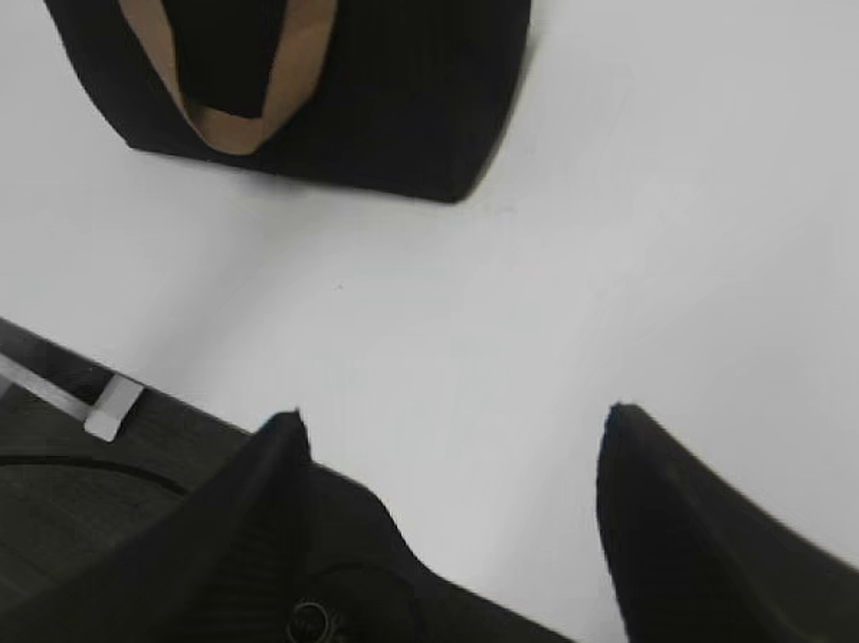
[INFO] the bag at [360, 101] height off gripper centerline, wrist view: 0.022 metres up.
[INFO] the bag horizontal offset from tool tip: 0.047 metres to the left.
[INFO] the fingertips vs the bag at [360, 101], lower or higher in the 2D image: Lower.
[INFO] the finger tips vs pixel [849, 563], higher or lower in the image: Higher.
